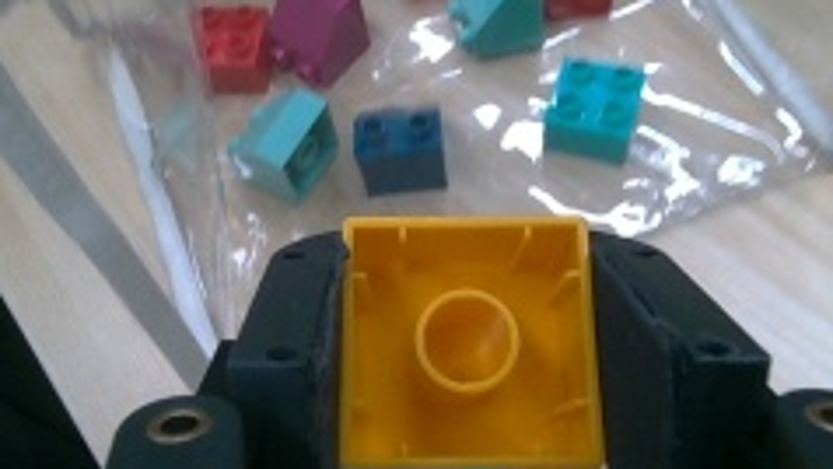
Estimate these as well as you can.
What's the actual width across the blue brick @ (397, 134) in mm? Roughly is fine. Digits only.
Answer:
31
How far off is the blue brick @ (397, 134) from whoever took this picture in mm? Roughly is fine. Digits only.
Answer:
273
